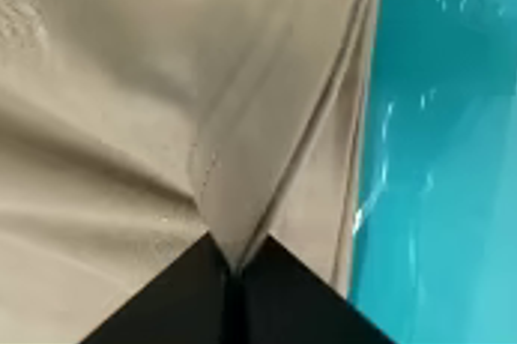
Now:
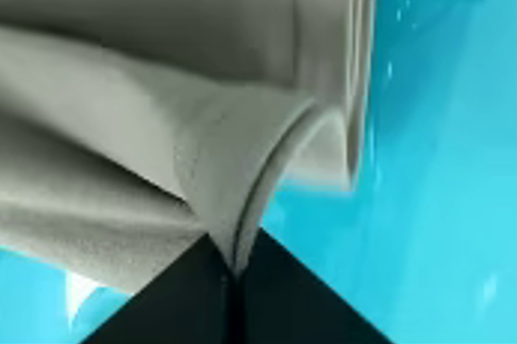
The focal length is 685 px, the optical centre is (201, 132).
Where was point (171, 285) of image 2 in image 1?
on the gripper
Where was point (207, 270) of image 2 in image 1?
on the gripper
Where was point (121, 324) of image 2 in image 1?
on the gripper
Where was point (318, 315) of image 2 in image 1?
on the gripper
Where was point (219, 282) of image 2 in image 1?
on the gripper
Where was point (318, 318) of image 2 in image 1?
on the gripper
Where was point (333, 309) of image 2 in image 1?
on the gripper
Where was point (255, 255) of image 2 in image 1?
on the gripper
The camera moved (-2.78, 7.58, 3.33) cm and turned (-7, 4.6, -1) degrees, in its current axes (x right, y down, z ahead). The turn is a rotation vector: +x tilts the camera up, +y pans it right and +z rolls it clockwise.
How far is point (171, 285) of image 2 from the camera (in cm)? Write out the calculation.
In image 1: it moves with the camera, so can't triangulate
Depth by eye ≈ 12.6 cm
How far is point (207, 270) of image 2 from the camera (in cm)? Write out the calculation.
In image 1: it moves with the camera, so can't triangulate
Depth by eye ≈ 13.3 cm
